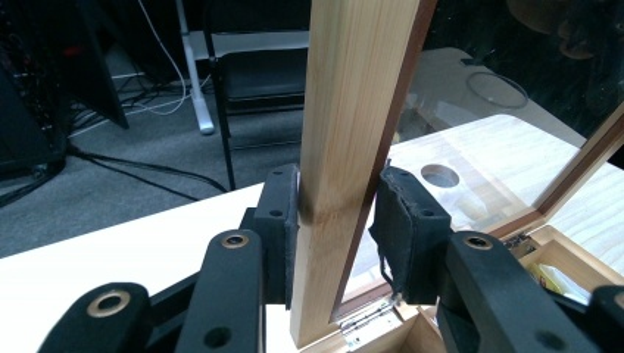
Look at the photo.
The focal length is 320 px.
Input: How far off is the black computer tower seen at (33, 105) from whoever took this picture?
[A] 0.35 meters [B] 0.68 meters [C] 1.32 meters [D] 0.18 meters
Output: C
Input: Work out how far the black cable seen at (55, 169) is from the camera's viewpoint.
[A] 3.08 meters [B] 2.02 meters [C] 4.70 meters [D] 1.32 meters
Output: D
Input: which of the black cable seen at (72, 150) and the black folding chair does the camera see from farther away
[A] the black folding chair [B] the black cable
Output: B
